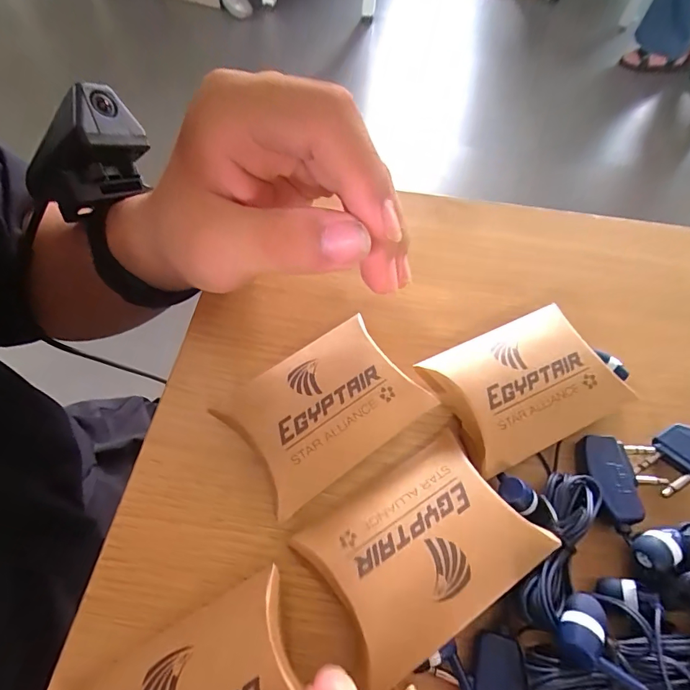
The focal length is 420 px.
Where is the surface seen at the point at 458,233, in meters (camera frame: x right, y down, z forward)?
(0.063, -0.062, 0.232)

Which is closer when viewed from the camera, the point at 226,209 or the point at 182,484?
the point at 226,209

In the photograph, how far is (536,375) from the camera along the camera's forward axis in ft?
0.577

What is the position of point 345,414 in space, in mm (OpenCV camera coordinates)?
(0, 27, 166)

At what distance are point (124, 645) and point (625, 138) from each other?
240.3 centimetres

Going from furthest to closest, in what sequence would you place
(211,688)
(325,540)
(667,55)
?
1. (667,55)
2. (325,540)
3. (211,688)

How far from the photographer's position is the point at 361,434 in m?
0.165

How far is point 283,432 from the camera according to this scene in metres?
0.161

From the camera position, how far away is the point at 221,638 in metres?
0.133

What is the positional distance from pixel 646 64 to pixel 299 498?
2484 mm

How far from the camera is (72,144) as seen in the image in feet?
0.596

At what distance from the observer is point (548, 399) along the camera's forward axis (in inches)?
6.80

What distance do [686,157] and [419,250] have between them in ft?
7.263

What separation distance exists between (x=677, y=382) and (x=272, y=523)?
0.648ft

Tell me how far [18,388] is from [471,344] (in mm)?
252

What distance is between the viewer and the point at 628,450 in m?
0.176

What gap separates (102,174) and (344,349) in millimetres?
142

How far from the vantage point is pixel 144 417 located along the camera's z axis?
419mm

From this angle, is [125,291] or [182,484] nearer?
[182,484]

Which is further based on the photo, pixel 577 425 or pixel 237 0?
pixel 237 0

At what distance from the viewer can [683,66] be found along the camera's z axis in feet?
5.962

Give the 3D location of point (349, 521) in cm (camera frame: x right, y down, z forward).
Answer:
(0.1, 6.5, 15.3)

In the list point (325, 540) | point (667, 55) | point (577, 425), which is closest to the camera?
point (325, 540)
